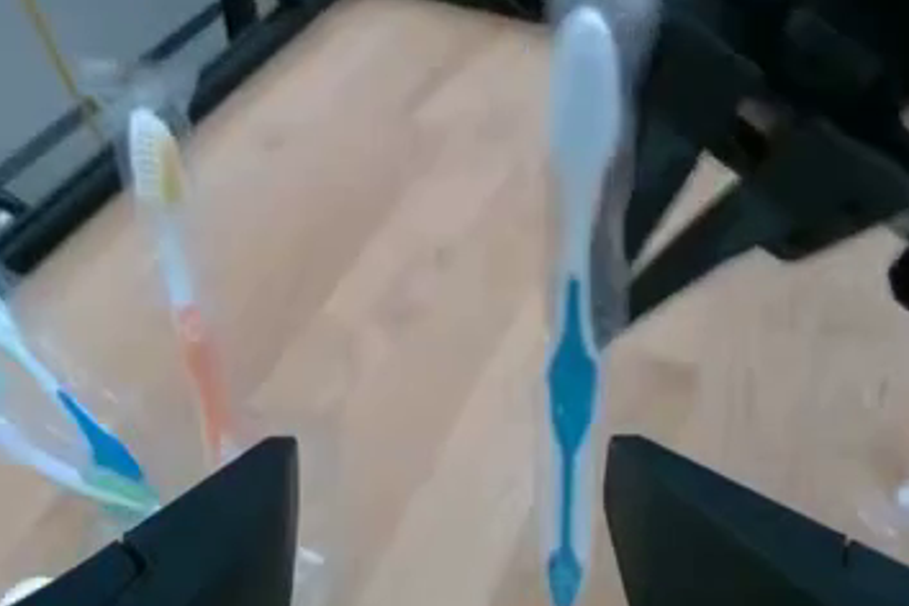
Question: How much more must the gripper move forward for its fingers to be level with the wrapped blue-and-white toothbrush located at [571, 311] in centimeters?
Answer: Roughly 8.5 cm ahead of the tips.

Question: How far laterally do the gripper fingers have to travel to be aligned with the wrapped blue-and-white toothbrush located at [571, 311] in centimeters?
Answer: Looks like 3.6 cm right.

